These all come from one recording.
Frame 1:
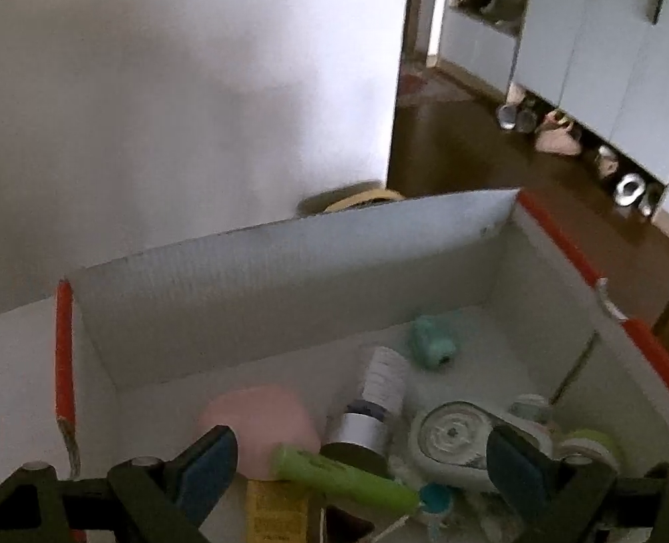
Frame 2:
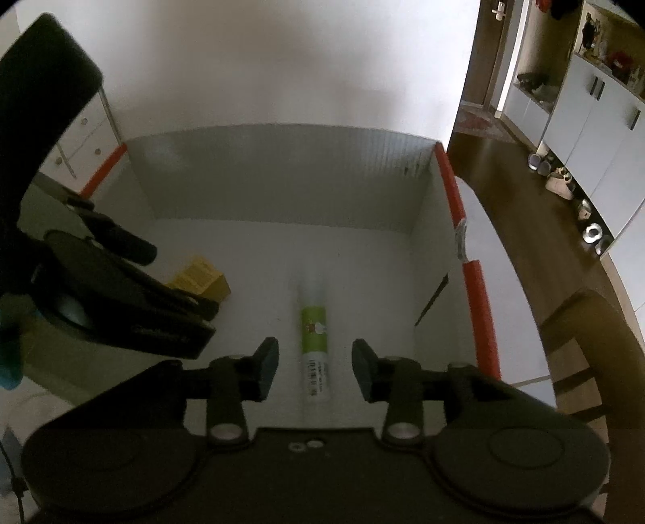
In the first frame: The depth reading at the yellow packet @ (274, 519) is nine inches.
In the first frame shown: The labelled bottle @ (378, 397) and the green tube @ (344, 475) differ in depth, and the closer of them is the green tube.
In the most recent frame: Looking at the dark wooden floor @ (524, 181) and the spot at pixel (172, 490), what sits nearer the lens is the spot at pixel (172, 490).
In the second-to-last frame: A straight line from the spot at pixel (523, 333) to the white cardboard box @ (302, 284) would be six inches long.
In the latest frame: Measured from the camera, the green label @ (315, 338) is eight inches away.
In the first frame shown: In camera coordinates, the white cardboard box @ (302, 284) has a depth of twelve inches.
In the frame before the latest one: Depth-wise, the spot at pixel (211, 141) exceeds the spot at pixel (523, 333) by twenty-nine inches.
